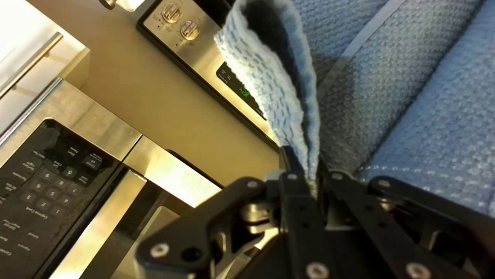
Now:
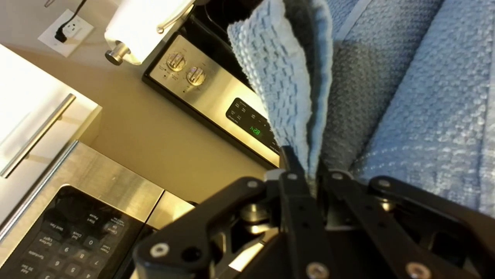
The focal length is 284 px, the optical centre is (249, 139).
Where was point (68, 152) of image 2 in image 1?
[52, 88]
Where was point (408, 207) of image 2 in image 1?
on the gripper
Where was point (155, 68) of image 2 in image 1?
[149, 17]
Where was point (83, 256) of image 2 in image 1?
[62, 183]
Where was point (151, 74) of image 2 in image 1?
[144, 23]
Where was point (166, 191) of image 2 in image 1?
[144, 136]
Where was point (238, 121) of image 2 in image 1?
[228, 81]
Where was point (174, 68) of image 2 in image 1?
[168, 19]
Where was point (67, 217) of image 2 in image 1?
[49, 147]
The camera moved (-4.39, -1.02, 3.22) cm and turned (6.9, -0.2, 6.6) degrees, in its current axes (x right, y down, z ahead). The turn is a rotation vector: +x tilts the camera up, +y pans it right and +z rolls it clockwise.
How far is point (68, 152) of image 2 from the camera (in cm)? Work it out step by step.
Same point in image 1: (52, 88)
Lens distortion: small
Without the rotation = (52, 88) rotated by (-6.9, 0.2, -6.6) degrees = (53, 145)
Shift in x = 53 − 68 = -15 px
Pixels from centre = 53 − 249 = -196 px
Depth = (focal length × move right − pixels from centre × move ahead) ÷ shift = (284 × (-4.39) − (-196) × 3.22) ÷ (-15) = (-1246.76 − (-631.12)) ÷ (-15) = -615.64 ÷ (-15) = 41.0 cm
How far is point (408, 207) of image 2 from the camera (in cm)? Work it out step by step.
Same point in image 1: it moves with the camera, so can't triangulate
Depth ≈ 11.0 cm
